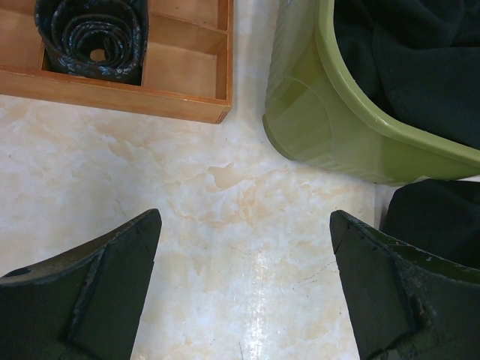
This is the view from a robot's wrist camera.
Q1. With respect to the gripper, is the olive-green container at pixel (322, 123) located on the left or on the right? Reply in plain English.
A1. Relative to the end effector, the olive-green container at pixel (322, 123) falls on the right.

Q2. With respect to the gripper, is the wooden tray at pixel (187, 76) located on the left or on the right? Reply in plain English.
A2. Relative to the end effector, the wooden tray at pixel (187, 76) falls on the left.

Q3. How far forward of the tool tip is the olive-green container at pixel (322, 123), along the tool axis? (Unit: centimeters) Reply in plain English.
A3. Depth-wise, along the approach, the olive-green container at pixel (322, 123) lies in front of the fingers by 11.9 cm.

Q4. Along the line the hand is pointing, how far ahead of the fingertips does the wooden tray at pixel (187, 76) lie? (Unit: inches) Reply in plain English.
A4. Ignoring sideways offset, the wooden tray at pixel (187, 76) is ahead of the fingertips along the gripper's axis by 9.0 in.

